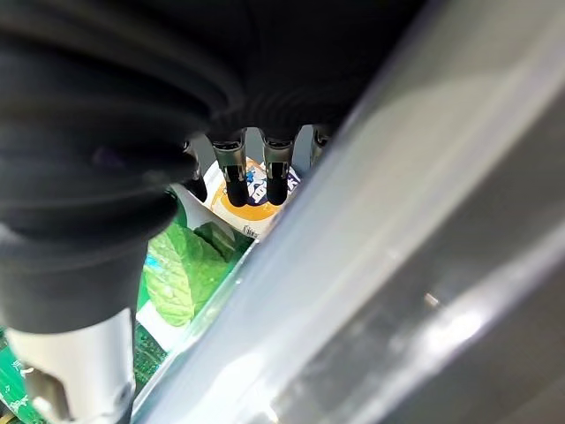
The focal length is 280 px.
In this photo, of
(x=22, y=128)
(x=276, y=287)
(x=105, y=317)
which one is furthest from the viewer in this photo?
(x=276, y=287)

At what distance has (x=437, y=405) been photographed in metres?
0.089

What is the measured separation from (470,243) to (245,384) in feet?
0.305

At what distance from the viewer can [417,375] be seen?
105 mm

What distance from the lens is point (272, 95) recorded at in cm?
6.5

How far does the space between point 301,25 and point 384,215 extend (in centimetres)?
5.4

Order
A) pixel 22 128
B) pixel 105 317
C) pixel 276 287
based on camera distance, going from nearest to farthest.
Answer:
pixel 22 128
pixel 105 317
pixel 276 287

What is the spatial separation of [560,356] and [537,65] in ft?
0.258

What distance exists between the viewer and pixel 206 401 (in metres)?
0.115

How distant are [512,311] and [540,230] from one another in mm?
31

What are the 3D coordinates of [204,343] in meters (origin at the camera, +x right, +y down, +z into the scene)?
(-0.026, 0.048, 0.115)

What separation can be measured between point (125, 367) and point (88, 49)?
71 millimetres

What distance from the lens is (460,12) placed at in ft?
0.209

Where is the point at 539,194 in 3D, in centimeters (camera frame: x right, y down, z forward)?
(7.6, -0.9, 7.8)

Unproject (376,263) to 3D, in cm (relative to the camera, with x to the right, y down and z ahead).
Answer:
(3.4, 1.2, 8.7)

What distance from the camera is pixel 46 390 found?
0.063 m

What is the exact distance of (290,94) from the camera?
6.5cm

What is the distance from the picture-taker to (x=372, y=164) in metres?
0.080

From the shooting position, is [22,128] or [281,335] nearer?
[22,128]

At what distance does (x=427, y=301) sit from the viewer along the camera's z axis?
9.3cm

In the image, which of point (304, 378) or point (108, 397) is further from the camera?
point (304, 378)
